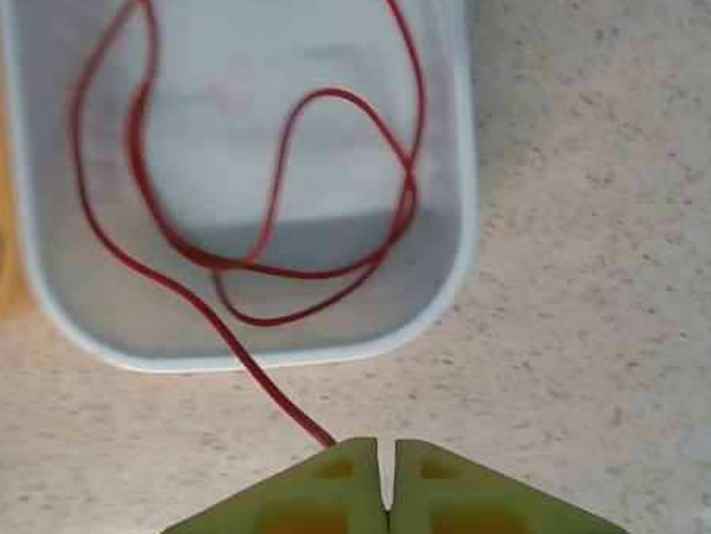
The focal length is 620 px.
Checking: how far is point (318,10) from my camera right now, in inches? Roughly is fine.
11
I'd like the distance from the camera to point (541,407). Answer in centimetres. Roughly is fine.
27
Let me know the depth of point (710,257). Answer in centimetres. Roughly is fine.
26
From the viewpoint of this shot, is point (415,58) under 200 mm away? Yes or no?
no
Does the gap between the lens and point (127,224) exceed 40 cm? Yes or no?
no
